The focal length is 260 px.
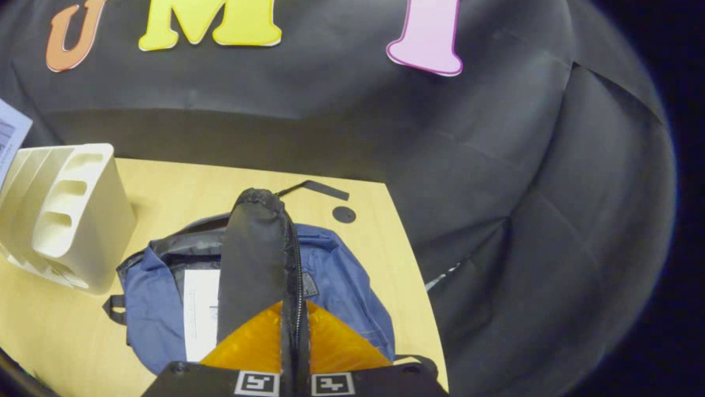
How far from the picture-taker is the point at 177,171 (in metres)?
0.58

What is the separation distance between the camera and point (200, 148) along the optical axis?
1.902 ft

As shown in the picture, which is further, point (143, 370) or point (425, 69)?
point (425, 69)

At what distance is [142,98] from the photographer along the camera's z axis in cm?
44.8

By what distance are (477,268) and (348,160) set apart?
1.924 ft

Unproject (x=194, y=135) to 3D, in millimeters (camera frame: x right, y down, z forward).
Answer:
(-383, -191, 547)

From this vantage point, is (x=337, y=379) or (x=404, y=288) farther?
(x=404, y=288)

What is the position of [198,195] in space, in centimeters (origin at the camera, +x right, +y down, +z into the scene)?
(-35.4, -1.3, 52.9)

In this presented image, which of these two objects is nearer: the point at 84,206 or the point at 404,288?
the point at 84,206

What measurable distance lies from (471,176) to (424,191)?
0.14 metres

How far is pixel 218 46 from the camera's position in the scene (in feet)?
1.37

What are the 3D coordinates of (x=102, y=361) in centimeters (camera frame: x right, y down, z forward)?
(-35.6, 28.2, 16.6)

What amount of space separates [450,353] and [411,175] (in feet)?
2.50

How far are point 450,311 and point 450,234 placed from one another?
1.166 feet

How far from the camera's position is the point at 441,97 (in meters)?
0.53

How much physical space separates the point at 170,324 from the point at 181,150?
0.52 metres

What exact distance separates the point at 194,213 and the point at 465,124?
0.66 m

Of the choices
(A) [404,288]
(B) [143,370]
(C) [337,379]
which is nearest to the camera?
(C) [337,379]

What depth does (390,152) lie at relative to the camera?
2.092 ft

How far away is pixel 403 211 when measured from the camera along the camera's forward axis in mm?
747

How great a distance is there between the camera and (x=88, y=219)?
22.7cm

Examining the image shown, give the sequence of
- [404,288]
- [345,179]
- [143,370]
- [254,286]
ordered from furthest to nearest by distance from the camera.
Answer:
[345,179], [404,288], [143,370], [254,286]

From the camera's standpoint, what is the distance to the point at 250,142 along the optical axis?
58.5cm
